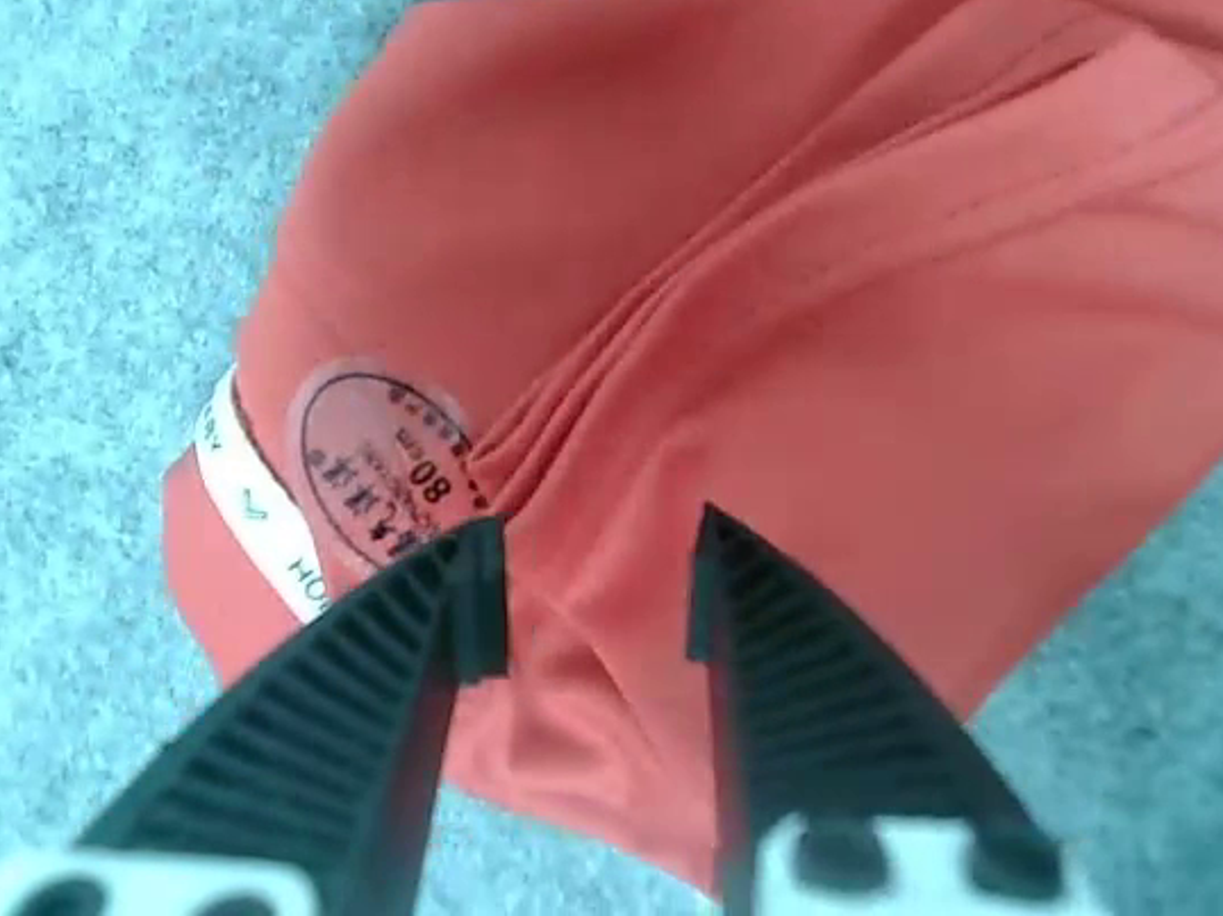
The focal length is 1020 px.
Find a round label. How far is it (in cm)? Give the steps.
Pixel: (383, 448)
Edge pixels: (310, 493), (454, 412)
Size in the image = sqrt((454 - 310)^2 + (493 - 412)^2) = 165 px
Real size: about 2.3 cm
Distance = focal length * real size / size in the image = 1020 * 2.3 / 165 = 14.2 cm
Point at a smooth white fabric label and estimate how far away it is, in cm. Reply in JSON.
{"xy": [267, 523], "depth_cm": 14.5}
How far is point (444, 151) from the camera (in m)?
0.139
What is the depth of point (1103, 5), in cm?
13.5
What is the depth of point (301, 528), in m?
0.144
